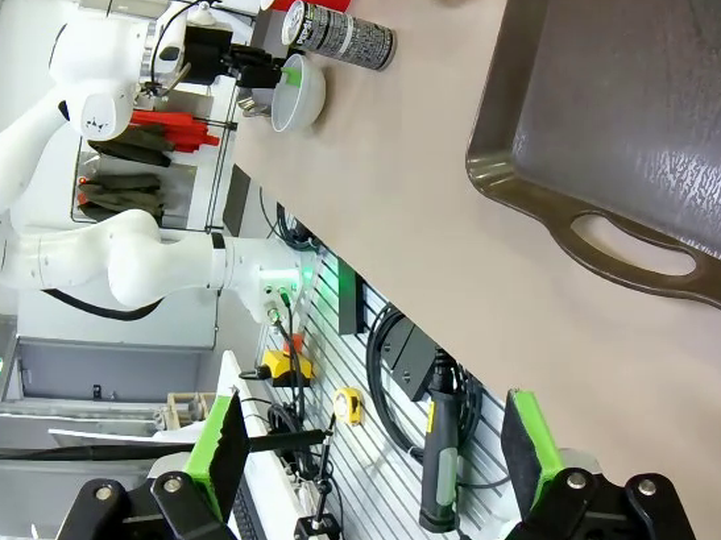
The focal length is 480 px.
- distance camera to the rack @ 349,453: 0.779 m
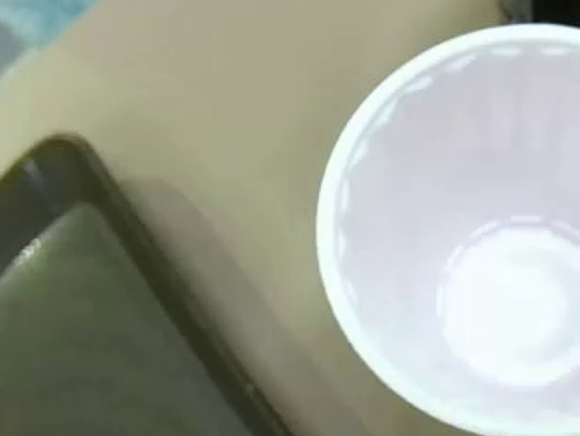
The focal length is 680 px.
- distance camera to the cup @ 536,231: 0.234 m
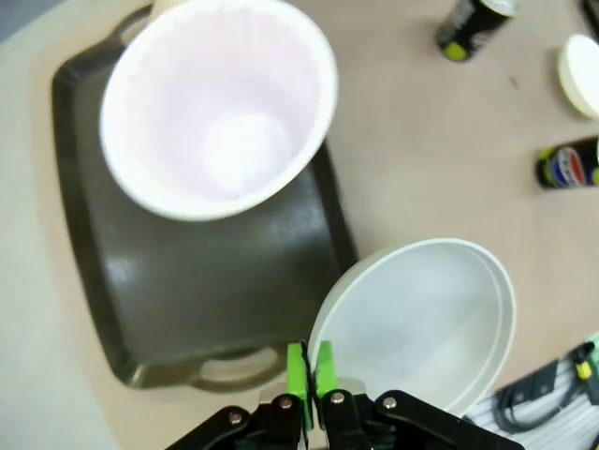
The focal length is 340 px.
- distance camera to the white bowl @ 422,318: 0.156 m
